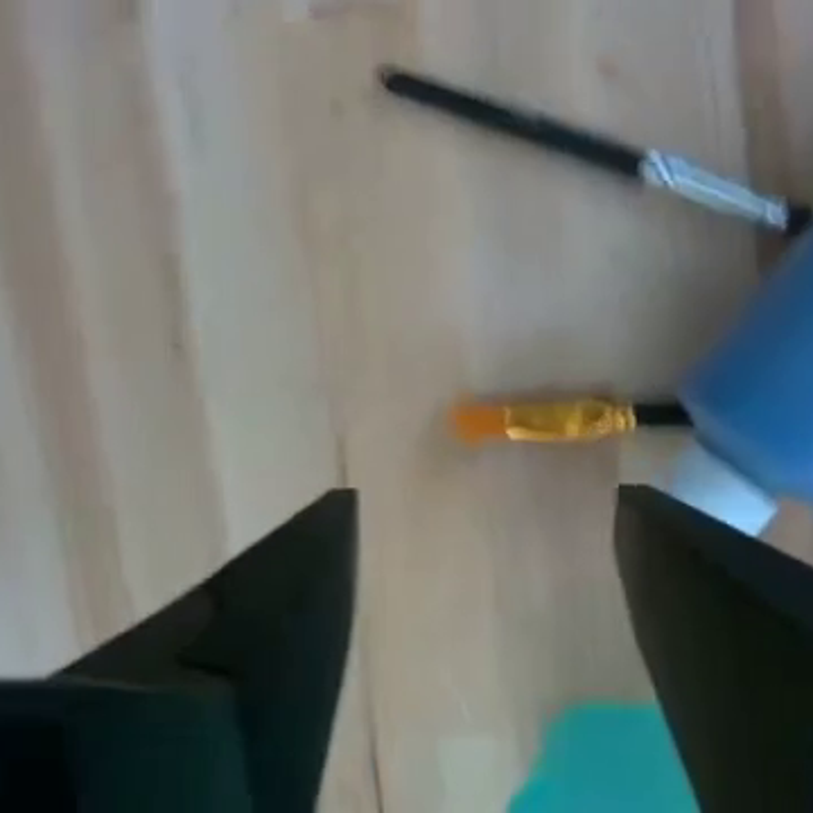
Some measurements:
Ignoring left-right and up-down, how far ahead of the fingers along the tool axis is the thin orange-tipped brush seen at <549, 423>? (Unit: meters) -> 0.108
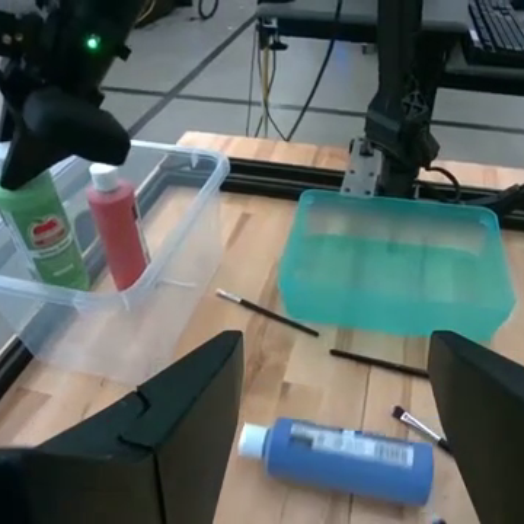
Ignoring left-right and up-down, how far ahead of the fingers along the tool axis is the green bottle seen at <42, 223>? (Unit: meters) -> 0.301
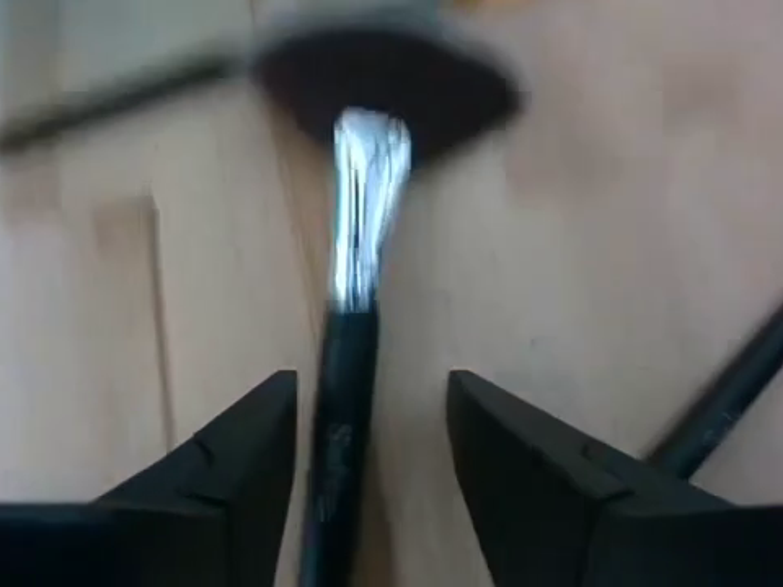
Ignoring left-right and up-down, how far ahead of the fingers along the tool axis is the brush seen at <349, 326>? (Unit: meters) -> 0.011
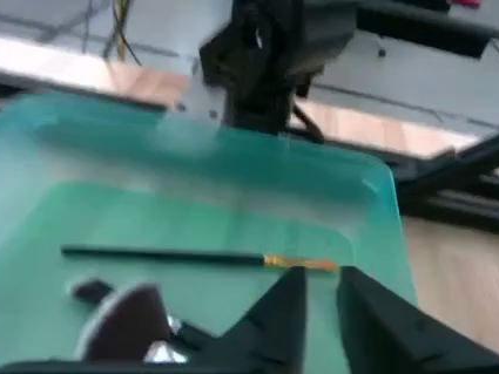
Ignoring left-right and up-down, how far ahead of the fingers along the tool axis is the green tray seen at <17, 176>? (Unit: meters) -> 0.160
